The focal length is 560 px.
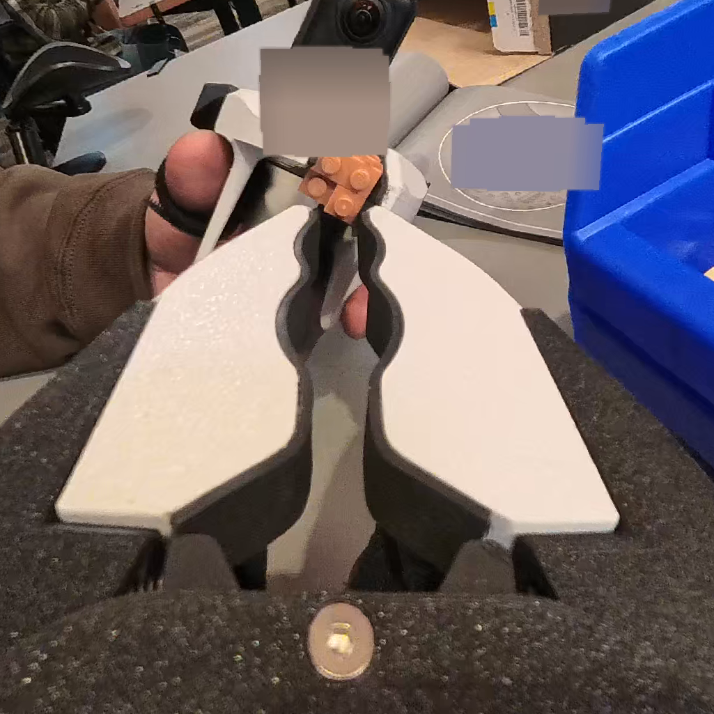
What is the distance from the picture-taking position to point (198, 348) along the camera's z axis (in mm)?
86

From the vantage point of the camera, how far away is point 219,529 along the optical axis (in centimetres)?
7.1

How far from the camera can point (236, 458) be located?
7.3cm

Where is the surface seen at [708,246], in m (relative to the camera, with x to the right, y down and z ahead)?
(0.118, -0.039, 0.190)

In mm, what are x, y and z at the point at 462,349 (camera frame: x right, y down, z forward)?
(16, -2, 89)

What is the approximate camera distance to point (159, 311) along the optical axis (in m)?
0.092

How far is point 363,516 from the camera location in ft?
0.727

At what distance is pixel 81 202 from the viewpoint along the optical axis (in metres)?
0.284

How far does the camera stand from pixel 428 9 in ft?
1.729

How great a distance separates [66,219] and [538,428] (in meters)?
0.284

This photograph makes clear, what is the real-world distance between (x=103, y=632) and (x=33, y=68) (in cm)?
59.9

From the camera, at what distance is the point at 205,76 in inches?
23.87

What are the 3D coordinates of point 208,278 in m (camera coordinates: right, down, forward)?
(-0.027, -0.015, 0.099)

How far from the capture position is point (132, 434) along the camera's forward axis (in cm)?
7.5
